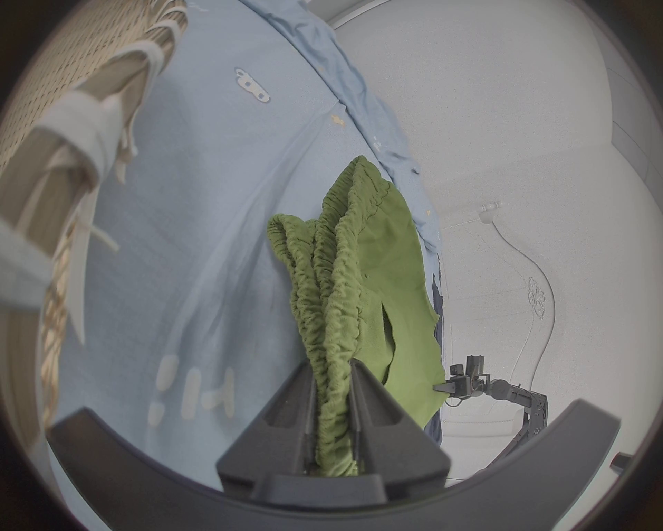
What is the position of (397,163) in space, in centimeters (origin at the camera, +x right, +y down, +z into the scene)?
(19.7, -30.5, 46.9)

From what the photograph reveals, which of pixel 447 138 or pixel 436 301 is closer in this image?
pixel 436 301

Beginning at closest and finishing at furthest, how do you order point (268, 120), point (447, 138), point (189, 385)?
point (189, 385) → point (268, 120) → point (447, 138)

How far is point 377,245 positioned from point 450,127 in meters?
1.628

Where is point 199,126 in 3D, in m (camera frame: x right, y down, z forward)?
(-0.087, -0.092, 0.082)

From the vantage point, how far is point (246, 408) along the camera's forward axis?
7.8cm

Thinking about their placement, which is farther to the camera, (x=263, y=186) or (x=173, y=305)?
(x=263, y=186)

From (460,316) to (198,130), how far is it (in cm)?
117.8

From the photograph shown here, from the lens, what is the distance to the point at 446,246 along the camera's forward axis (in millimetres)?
1100

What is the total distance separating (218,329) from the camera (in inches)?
3.10

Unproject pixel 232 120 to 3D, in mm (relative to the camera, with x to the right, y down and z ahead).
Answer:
(-77, -113, 104)

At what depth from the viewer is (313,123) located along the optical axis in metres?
0.199

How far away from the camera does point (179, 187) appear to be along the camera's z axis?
0.072m

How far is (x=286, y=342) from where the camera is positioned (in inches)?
4.41

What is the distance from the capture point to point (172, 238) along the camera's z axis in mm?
67

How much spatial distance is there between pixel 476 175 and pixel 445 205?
47.3cm

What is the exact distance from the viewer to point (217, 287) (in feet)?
0.273

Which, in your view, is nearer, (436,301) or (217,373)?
(217,373)

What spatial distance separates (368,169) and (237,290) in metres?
0.116

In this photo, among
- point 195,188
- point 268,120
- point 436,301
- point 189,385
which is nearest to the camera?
point 189,385

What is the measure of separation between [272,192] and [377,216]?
0.276ft

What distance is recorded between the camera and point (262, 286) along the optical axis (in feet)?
0.350

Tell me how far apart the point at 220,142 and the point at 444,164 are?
1.803m
